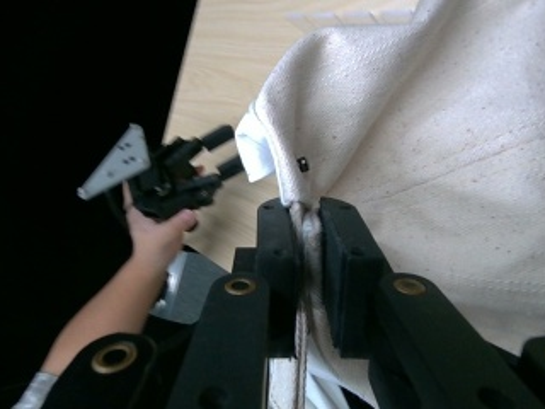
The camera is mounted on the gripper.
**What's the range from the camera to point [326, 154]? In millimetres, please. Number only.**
164

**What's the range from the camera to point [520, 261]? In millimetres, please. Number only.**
167

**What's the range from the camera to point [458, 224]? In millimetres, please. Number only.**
175

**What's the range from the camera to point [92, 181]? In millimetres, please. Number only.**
367

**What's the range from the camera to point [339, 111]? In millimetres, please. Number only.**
159

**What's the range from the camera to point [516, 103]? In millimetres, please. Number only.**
164

